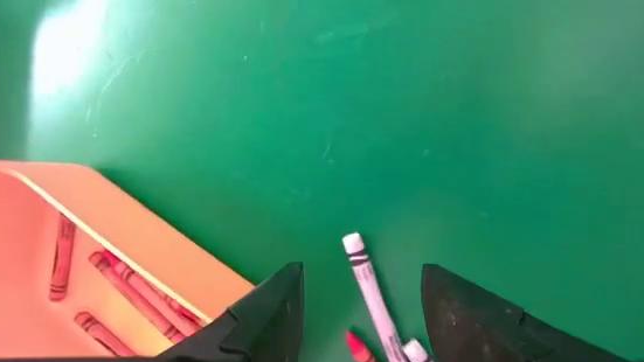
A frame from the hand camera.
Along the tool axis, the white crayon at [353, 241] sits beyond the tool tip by 6.7 cm.
